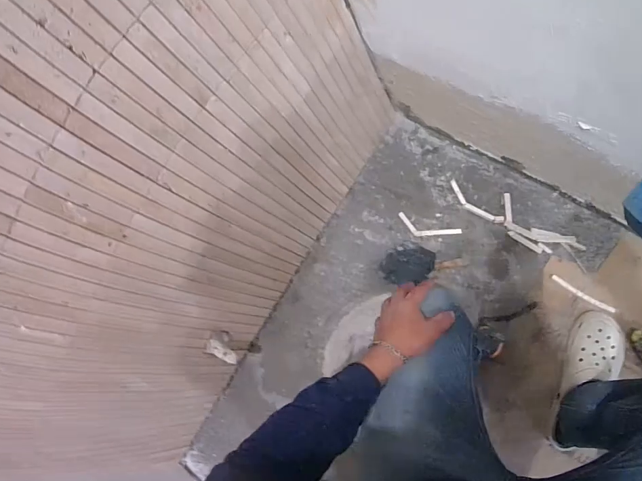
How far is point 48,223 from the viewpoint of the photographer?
395mm

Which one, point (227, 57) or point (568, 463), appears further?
point (568, 463)

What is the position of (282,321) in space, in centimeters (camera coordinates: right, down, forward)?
(-8.6, 17.8, 91.2)

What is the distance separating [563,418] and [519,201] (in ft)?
1.46

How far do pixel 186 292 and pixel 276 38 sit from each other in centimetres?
41.1

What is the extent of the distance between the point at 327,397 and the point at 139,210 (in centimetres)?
32.0

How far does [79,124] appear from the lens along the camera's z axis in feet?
1.20

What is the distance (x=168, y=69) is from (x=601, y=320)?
0.80 metres

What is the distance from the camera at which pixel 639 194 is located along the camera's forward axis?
30.3cm

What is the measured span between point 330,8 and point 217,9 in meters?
0.20

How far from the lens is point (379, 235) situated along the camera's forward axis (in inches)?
34.45

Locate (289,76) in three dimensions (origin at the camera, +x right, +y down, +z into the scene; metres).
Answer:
(-0.050, -0.234, 0.573)

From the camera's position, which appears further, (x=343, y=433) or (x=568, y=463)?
(x=568, y=463)

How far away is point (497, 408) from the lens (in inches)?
28.12

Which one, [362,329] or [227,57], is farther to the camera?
[362,329]

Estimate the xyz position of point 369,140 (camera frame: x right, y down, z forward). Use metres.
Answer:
(0.101, -0.211, 0.869)

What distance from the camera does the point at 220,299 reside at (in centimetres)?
73.9

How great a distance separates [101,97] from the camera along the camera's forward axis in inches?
14.57

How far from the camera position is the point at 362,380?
487 mm

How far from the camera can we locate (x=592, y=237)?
2.324 ft

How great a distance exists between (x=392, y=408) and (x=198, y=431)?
59.2cm
